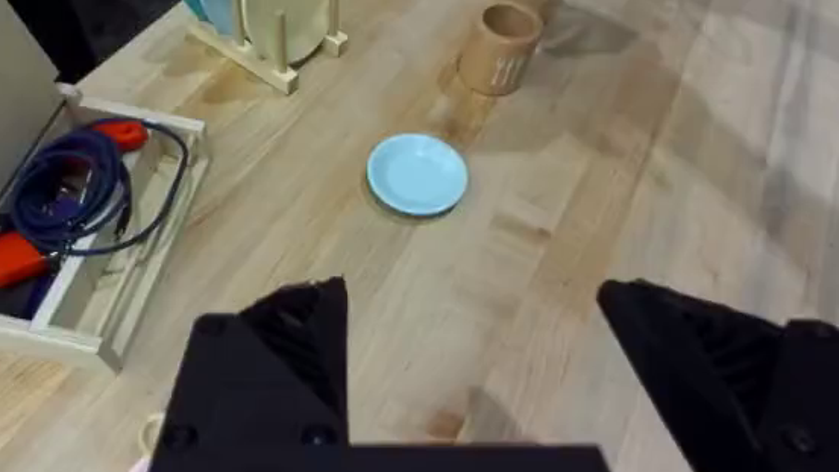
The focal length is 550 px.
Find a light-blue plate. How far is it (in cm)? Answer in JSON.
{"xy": [416, 164], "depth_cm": 44.8}
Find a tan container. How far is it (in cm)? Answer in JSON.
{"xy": [496, 53], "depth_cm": 46.1}
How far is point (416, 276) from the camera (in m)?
0.399
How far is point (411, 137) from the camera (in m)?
0.452
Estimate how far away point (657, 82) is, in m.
0.523
